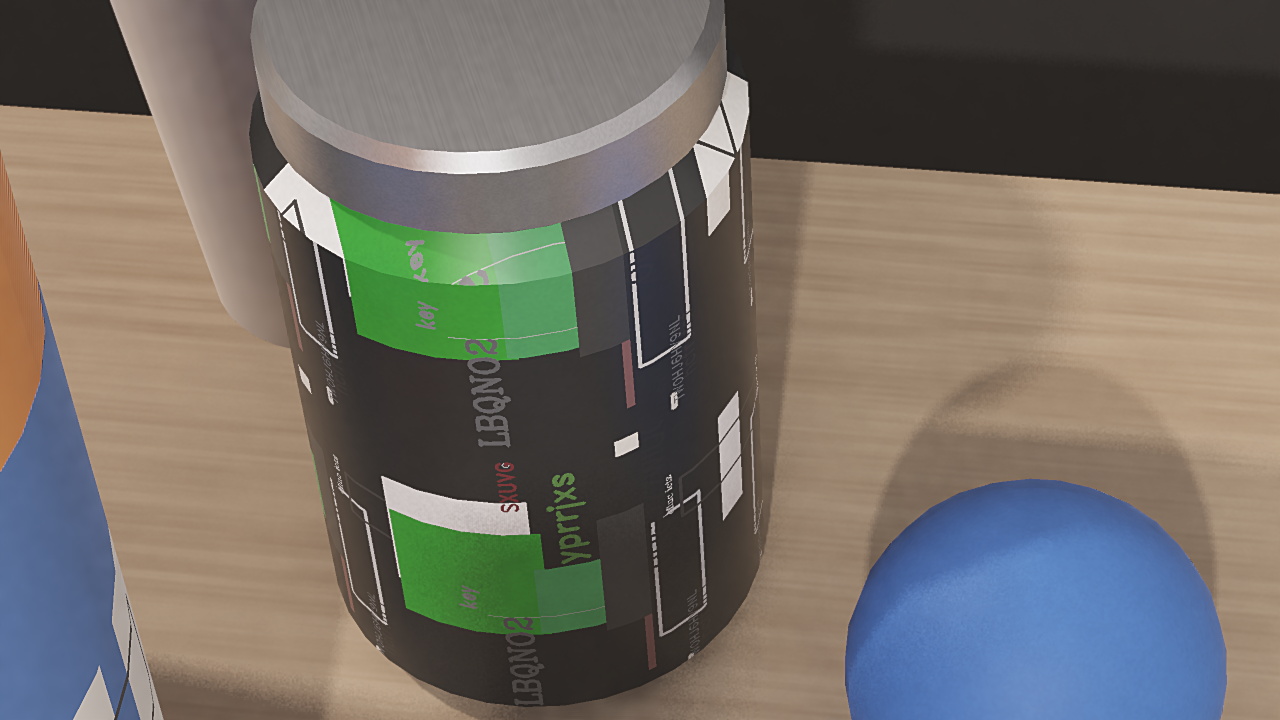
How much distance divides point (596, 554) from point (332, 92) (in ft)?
0.286

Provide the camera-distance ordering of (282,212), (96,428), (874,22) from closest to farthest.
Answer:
(282,212) < (96,428) < (874,22)

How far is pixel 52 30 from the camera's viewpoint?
2.595 ft

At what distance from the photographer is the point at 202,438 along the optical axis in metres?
0.520

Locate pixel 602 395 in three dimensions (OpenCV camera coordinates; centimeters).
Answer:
(-0.5, 0.5, 41.9)

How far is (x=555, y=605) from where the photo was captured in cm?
45.0

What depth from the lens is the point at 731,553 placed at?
0.468 m

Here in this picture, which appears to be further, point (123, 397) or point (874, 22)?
point (874, 22)

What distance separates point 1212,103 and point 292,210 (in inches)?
15.32

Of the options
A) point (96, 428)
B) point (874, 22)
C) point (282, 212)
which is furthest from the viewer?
point (874, 22)

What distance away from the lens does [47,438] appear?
0.319 meters

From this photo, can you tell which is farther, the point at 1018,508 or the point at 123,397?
the point at 123,397

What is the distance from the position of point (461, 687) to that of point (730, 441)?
2.40 inches

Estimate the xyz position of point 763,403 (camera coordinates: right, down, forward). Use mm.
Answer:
(22, 8, 519)

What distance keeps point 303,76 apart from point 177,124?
0.331 feet

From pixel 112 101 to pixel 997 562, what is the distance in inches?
17.54

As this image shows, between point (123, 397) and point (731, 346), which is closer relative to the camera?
point (731, 346)

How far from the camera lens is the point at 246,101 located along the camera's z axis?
482mm

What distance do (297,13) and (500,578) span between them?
9.3cm

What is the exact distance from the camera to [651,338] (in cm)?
41.7

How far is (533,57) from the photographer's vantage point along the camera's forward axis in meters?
0.401

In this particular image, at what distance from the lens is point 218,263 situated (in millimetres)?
526

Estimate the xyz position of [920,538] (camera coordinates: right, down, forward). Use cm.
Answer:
(4.1, 2.6, 43.1)
